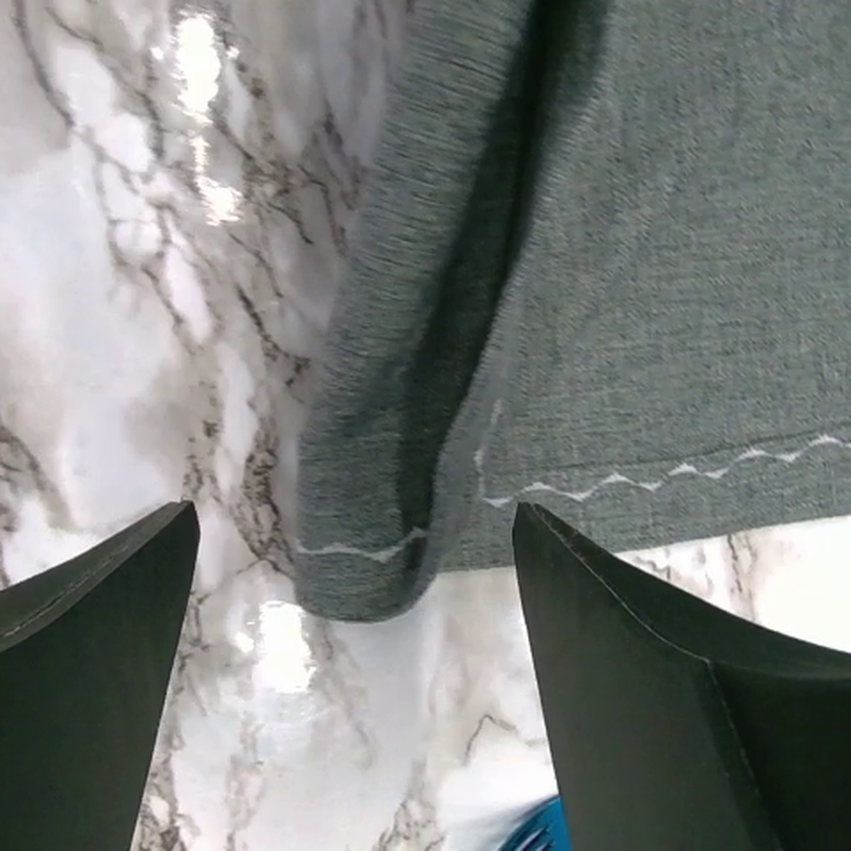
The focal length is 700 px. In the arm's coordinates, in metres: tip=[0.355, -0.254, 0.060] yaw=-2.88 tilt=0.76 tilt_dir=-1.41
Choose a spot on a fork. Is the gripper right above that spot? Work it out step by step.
Fork: at (546, 819)
Going straight down, the gripper lands at: (349, 498)
Offset right in the picture ≈ 0.061 m
Offset up in the picture ≈ -0.105 m
Picture right, in the arm's axes = (cos(yaw), sin(yaw)) = (cos(-2.88), sin(-2.88)) = (-0.966, -0.259)
Picture up, in the arm's axes = (-sin(yaw), cos(yaw)) = (0.259, -0.966)
Move = offset right × picture right + offset up × picture up = 0.061 × (-0.966, -0.259) + (-0.105) × (0.259, -0.966) = (-0.086, 0.086) m
New position = tip + move = (0.355, -0.254) + (-0.086, 0.086) = (0.269, -0.168) m
Distance to move = √((-0.086)² + 0.086²) = 0.122 m
Lined up (within 0.02 m)? 0.122 ≥ 0.02, so no
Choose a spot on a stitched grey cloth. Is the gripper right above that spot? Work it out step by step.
Stitched grey cloth: at (640, 305)
Going straight down, the gripper lands at: (349, 498)
Offset right in the picture ≈ 0.083 m
Offset up in the picture ≈ 0.049 m
Picture right, in the arm's axes = (cos(yaw), sin(yaw)) = (cos(-2.88), sin(-2.88)) = (-0.966, -0.259)
Picture up, in the arm's axes = (-sin(yaw), cos(yaw)) = (0.259, -0.966)
Move = offset right × picture right + offset up × picture up = 0.083 × (-0.966, -0.259) + 0.049 × (0.259, -0.966) = (-0.067, -0.069) m
New position = tip + move = (0.355, -0.254) + (-0.067, -0.069) = (0.288, -0.323) m
Distance to move = √((-0.067)² + (-0.069)²) = 0.096 m
Lined up (within 0.02 m)? 0.096 ≥ 0.02, so no
